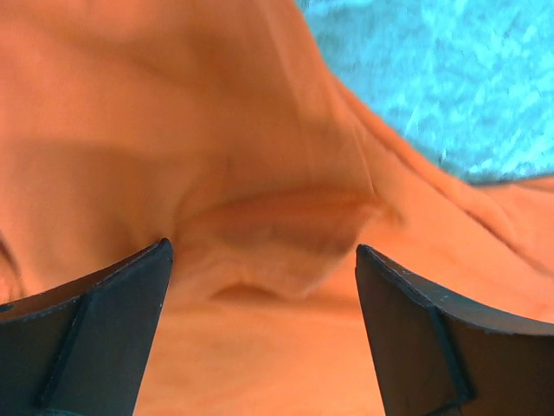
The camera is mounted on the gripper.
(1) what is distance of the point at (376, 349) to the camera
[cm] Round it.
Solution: 12
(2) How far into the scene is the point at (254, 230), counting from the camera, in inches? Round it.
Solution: 6
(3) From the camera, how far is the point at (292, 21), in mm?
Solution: 129
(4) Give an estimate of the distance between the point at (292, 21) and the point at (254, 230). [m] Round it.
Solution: 0.09
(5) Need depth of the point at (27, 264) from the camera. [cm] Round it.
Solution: 13
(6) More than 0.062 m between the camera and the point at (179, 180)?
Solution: Yes.
